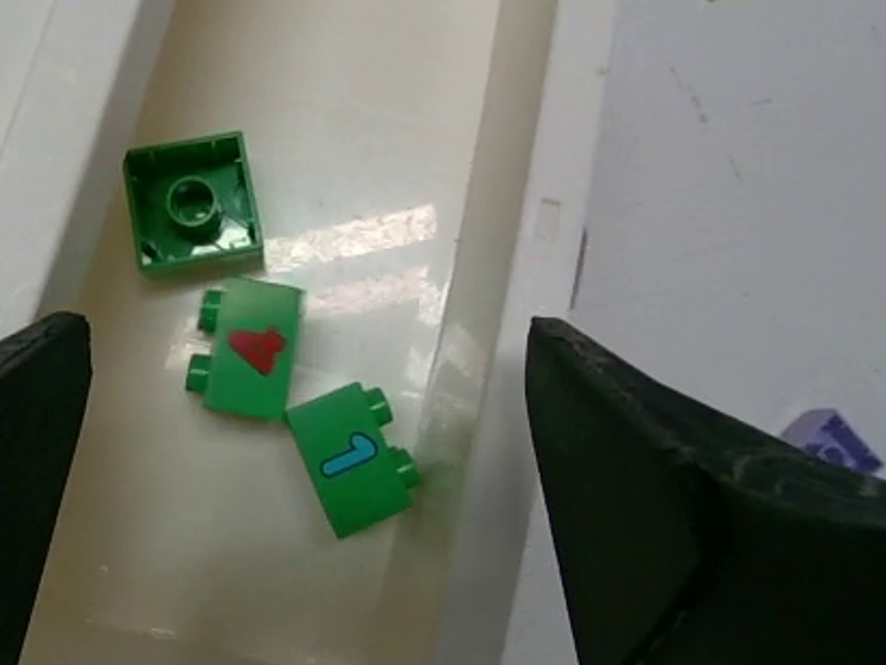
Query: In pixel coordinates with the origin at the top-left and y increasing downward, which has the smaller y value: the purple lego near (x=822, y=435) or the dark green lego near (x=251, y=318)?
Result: The dark green lego.
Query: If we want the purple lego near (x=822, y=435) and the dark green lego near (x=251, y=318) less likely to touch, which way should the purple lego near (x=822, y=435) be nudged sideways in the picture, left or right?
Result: Right.
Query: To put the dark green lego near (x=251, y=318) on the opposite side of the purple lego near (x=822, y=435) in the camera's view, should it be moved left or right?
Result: Right.
